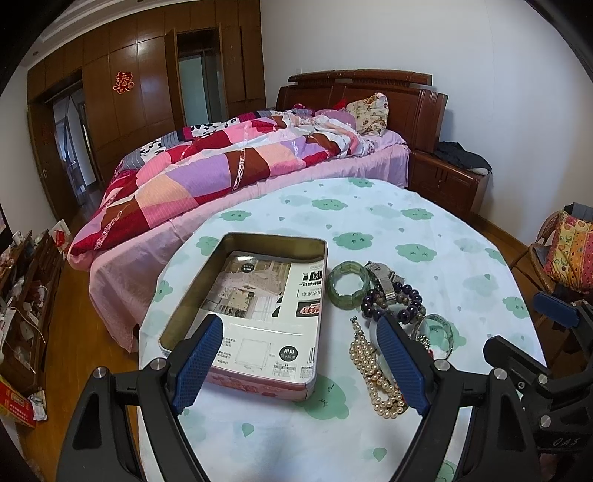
The point at (489, 322) sits 0.219 m from the camera.
The distance from the camera to the point at (476, 182) exceeds that to the point at (296, 220) by 0.582 m.
A string stretched from the point at (459, 326) to the point at (413, 80) would measure 1.803 m.
From where the picture was taken, the point at (413, 80) is about 1.162 m away.
Looking at the point at (270, 238) and the point at (459, 326), the one further back is the point at (270, 238).
A string stretched from the point at (476, 182) to the point at (489, 322) would measure 1.245 m.
The estimated distance from the point at (296, 220) to the point at (270, 238) is 0.116 m.
